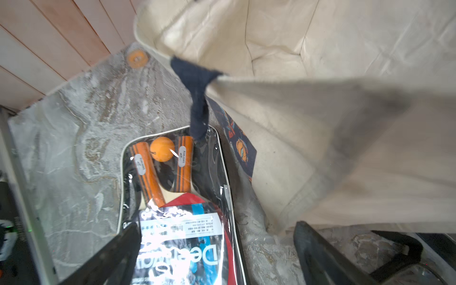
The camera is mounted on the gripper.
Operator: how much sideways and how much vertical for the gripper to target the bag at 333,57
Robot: Slide 18.4 cm right and 8.5 cm up.
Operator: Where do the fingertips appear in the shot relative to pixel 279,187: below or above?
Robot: In the shot, the fingertips are below pixel 279,187.
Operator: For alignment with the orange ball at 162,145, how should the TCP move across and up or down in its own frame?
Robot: Go 9.9 cm left and 3.8 cm down.
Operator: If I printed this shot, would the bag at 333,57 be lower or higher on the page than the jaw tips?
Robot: The bag at 333,57 is higher in the shot.
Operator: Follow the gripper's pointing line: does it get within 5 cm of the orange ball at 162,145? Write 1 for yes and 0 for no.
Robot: 0
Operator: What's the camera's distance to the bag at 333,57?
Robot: Estimated at 26.2 cm.
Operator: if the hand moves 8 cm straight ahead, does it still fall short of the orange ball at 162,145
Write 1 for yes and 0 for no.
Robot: 1
